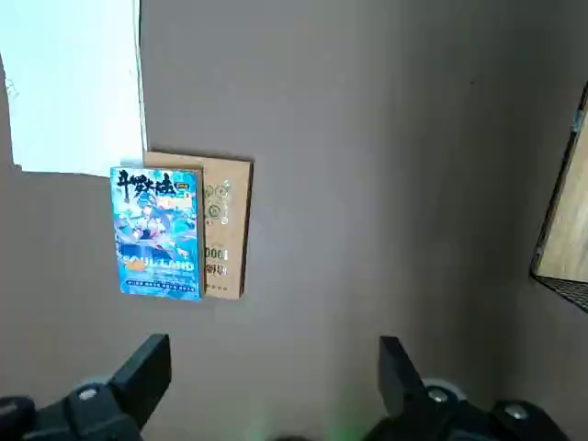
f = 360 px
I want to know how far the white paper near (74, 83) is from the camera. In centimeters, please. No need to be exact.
Approximately 55 cm.
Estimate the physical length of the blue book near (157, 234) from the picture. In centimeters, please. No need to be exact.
Maybe 21 cm.
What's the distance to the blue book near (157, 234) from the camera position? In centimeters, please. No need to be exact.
About 57 cm.
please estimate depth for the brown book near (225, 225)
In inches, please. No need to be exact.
The brown book near (225, 225) sits about 23 in away.
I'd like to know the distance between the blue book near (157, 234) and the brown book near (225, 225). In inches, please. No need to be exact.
Straight line: 4 in.
